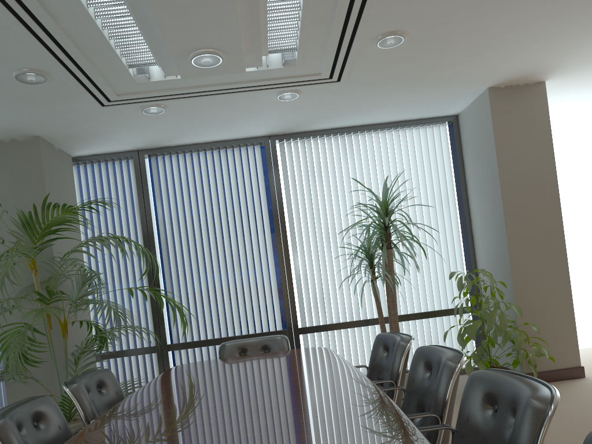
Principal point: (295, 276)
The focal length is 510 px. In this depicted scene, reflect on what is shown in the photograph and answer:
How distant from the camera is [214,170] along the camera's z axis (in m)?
6.04

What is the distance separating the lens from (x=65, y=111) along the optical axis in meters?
4.45

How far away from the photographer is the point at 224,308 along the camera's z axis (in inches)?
237

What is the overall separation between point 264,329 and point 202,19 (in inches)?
148

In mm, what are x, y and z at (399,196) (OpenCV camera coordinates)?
(1236, -945, 6070)

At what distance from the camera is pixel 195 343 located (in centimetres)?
588

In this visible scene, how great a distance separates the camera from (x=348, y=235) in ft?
19.8

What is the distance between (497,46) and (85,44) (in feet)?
10.4

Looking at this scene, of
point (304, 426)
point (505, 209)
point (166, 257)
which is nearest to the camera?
point (304, 426)

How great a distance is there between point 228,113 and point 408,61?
177cm

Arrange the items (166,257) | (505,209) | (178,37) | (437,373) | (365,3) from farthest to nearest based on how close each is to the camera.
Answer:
(166,257)
(505,209)
(365,3)
(178,37)
(437,373)

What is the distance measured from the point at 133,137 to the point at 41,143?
88 cm

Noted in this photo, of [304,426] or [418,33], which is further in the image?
[418,33]

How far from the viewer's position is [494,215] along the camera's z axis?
5377mm

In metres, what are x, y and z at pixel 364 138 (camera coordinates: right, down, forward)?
(0.82, -1.64, 6.07)

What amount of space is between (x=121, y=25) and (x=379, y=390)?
271 centimetres

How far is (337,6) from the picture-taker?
323 cm

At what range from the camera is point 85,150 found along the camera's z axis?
5632 millimetres

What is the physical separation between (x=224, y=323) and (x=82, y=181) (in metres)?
2.34

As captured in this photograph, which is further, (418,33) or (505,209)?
(505,209)

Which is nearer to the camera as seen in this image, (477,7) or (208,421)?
(208,421)

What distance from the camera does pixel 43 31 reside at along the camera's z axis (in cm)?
310

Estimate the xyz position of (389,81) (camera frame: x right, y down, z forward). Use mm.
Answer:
(856, -1784, 4677)
